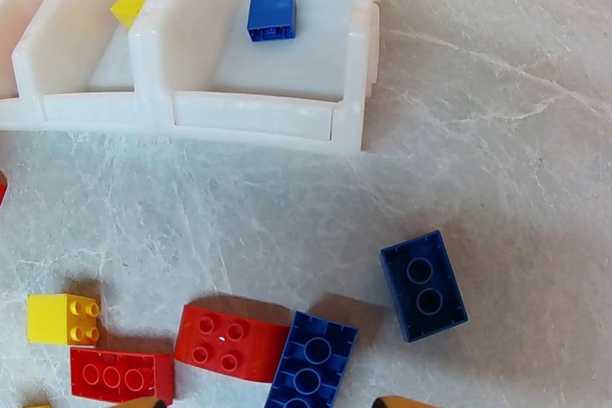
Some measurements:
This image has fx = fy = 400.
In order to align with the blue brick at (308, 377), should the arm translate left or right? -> Right.
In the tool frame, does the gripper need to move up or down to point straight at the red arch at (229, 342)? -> For pointing at the red arch at (229, 342), the required vertical shift in the gripper's own frame is down.
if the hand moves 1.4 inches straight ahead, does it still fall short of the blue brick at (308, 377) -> yes
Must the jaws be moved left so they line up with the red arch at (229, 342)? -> yes
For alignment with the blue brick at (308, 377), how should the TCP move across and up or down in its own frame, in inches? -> You'd move 0.8 inches to the right and 2.7 inches down.
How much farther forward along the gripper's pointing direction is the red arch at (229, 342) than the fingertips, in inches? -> 3.3 inches more.
